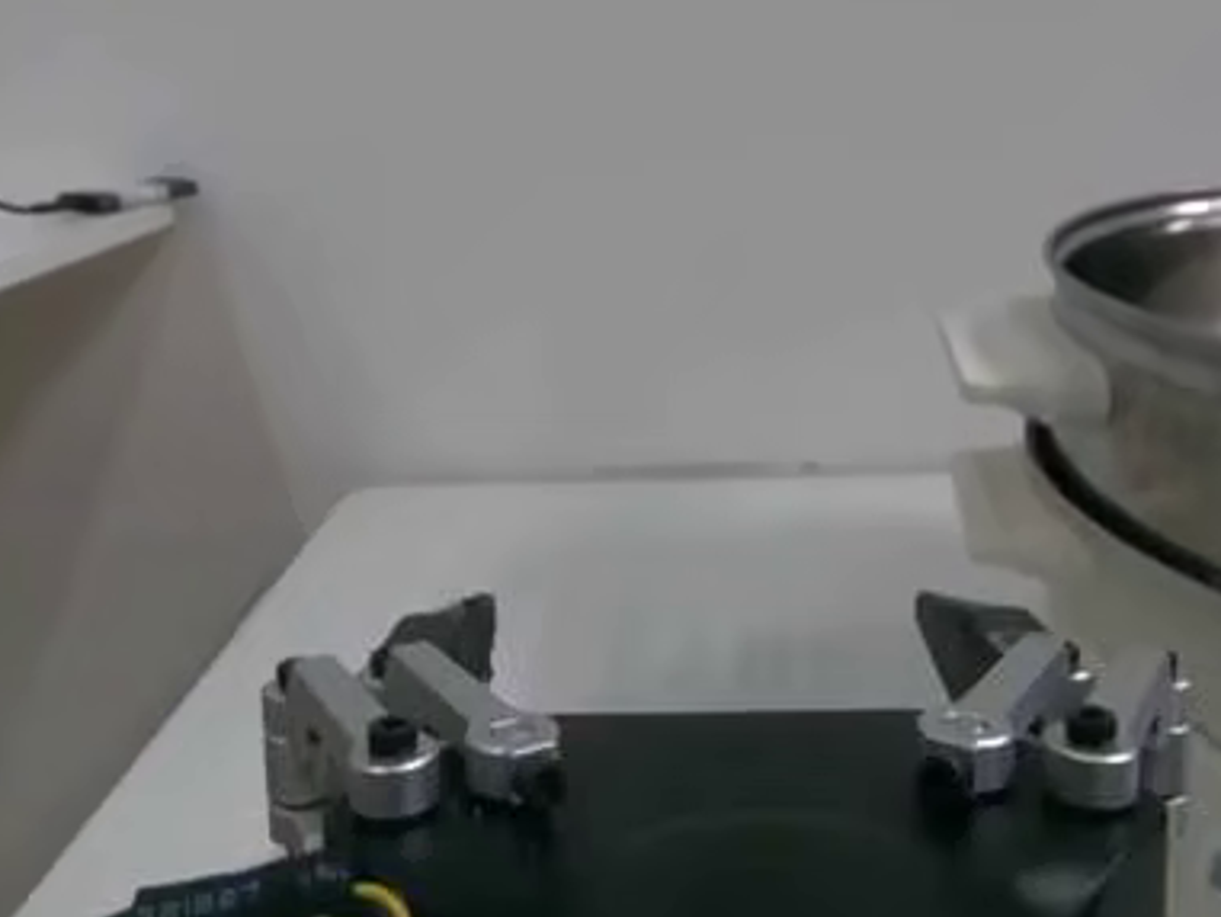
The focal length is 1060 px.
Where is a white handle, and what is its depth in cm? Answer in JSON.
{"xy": [1023, 370], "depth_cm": 33.7}
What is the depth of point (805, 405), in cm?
70.4
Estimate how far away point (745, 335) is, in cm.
69.2
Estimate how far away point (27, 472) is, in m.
0.764
